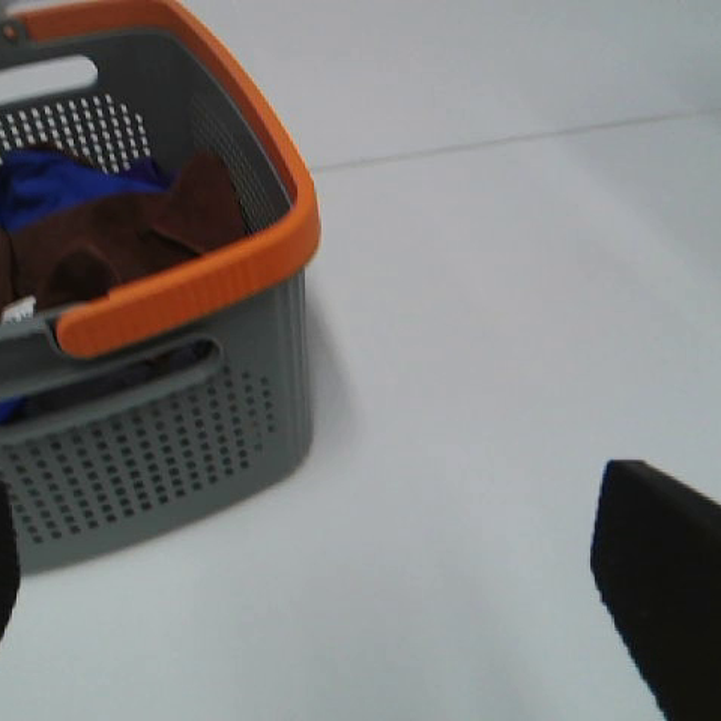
**Question:** Should the end effector go left or right so it's aligned with the point at (x=78, y=248)?
**Answer:** left

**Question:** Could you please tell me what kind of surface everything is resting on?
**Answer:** A plain white surface

**Question:** remaining gripper advance to the grey basket at (x=168, y=436) in cm?
**Answer:** 25.2 cm

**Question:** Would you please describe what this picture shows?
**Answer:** A grey perforated basket with an orange handle, holding brown and blue fabric items, sits on a white surface, with dark gripper tips at the left and right edges.

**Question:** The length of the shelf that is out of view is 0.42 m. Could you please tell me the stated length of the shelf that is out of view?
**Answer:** 0.42 m

